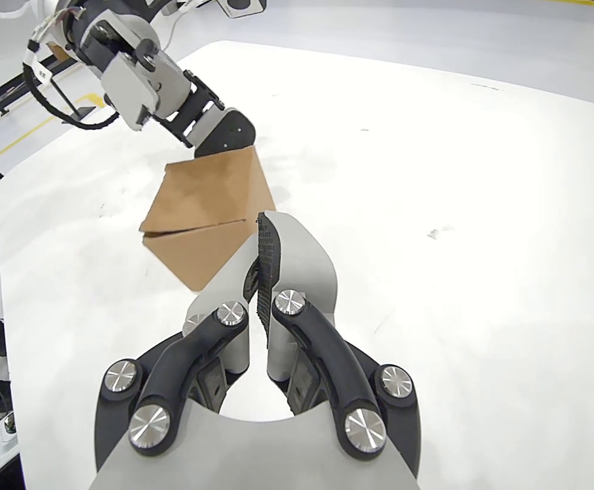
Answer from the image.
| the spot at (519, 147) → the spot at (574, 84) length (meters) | 1.439 |
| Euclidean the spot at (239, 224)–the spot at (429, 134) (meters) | 0.238 |
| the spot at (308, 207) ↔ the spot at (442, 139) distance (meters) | 0.157 |
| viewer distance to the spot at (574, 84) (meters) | 1.193 |
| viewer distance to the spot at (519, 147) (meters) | 0.274 |
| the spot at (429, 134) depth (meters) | 0.311 |
